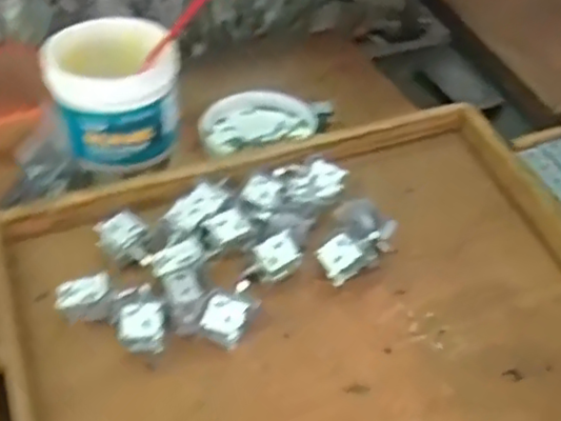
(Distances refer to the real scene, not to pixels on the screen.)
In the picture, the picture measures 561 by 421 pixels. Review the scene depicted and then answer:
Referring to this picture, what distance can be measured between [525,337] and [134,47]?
0.454 metres

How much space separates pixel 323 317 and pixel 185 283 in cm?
12.1

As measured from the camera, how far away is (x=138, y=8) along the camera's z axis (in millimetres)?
1338

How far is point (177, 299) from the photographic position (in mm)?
526

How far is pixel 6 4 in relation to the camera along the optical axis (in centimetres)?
122.3

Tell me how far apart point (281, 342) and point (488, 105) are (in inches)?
18.91

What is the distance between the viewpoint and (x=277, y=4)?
4.521 feet

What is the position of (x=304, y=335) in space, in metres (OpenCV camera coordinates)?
(0.020, 0.104, 0.566)

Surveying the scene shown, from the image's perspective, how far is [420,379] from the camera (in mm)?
543

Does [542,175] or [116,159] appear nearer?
[116,159]

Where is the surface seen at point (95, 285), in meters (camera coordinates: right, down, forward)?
(-0.145, 0.059, 0.533)

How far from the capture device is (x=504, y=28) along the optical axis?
1065 mm

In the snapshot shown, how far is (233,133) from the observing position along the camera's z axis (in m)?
0.761

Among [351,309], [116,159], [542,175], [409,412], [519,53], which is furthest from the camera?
[519,53]

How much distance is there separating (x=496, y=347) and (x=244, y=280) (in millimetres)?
220

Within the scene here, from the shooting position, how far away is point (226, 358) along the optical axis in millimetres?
545

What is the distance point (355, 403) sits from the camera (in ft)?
1.738

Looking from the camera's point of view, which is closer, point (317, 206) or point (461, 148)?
point (317, 206)

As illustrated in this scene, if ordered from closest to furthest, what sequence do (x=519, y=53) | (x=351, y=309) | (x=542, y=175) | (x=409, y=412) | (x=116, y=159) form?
(x=409, y=412), (x=351, y=309), (x=116, y=159), (x=542, y=175), (x=519, y=53)

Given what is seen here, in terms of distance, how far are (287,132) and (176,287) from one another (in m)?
0.276

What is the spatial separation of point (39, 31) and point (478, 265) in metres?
0.982

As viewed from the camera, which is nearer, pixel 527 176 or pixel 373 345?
pixel 373 345

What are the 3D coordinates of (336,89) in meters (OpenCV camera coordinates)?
(0.068, -0.146, 0.821)
